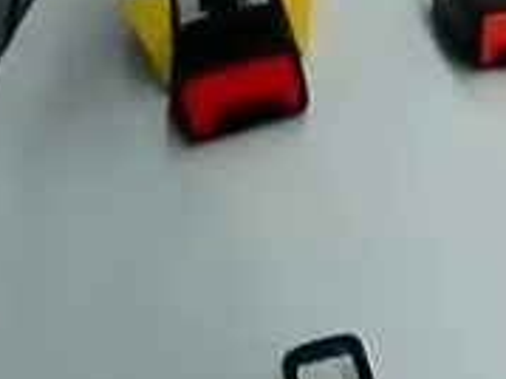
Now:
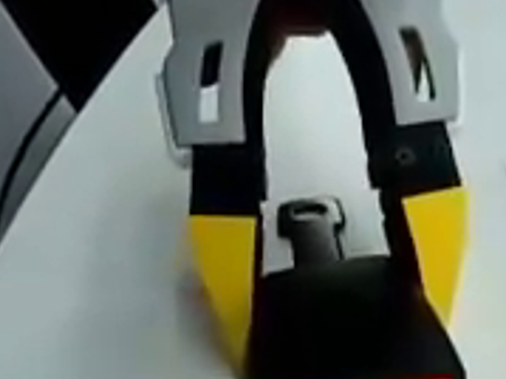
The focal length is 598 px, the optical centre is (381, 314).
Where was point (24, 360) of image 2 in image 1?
[27, 104]
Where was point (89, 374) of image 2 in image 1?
[73, 102]
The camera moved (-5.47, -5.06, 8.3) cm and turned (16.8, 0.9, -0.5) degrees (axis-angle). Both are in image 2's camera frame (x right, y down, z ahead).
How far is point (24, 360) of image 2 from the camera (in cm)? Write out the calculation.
In image 1: (27, 104)
Lens distortion: too large to triangulate
Depth ≈ 20.0 cm
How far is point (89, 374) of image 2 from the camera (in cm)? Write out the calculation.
In image 1: (73, 102)
Lens distortion: too large to triangulate
Depth ≈ 19.3 cm
